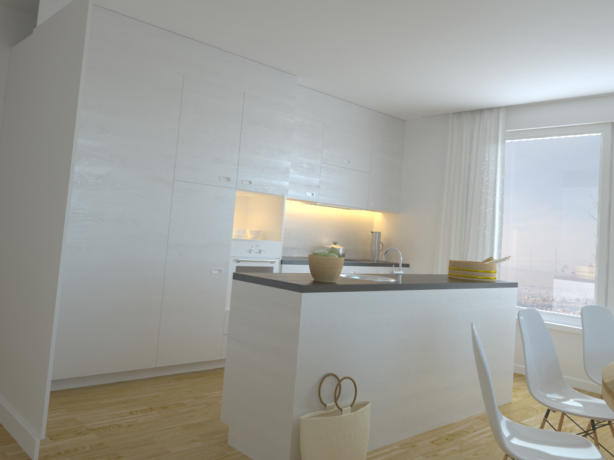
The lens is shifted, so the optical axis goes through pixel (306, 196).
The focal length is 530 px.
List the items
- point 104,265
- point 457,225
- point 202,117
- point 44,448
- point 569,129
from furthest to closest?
point 457,225 > point 569,129 > point 202,117 > point 104,265 > point 44,448

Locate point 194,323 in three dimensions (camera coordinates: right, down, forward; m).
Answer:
(-0.91, 1.03, 4.30)

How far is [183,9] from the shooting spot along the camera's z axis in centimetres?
372

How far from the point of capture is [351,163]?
5.90 m

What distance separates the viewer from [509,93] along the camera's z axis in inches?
201

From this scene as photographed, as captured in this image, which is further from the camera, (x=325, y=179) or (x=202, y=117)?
(x=325, y=179)

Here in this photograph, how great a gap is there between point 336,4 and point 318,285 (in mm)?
1846

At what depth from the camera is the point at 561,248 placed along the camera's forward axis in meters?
5.17

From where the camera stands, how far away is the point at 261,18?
3.76 m

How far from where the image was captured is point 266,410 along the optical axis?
109 inches

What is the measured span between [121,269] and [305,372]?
1842 mm

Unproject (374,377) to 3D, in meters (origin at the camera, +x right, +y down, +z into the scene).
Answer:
(0.39, 1.04, 3.06)

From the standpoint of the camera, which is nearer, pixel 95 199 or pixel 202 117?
pixel 95 199

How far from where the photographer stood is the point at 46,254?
2826 millimetres

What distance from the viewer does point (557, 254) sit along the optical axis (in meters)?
5.19

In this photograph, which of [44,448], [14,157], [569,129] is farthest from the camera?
[569,129]

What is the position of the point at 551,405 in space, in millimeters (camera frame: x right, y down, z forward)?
(1200, 1023, 2600)

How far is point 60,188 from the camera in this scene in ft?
9.13

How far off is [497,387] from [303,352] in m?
2.15

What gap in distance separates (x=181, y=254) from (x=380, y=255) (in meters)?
3.10

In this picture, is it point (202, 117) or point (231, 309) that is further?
point (202, 117)

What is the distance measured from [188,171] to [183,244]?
587 millimetres

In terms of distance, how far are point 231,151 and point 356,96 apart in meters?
1.74
